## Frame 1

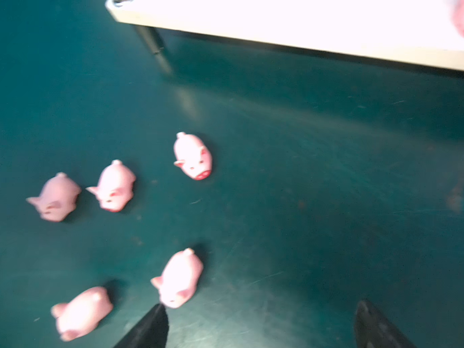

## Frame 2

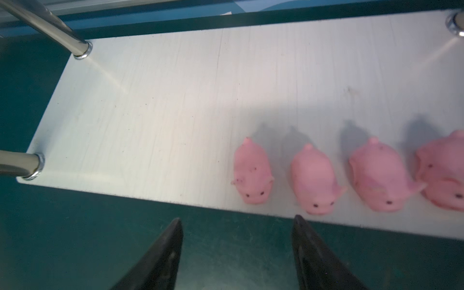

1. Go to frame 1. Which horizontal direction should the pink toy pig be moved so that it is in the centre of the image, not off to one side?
right
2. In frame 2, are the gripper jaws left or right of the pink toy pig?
left
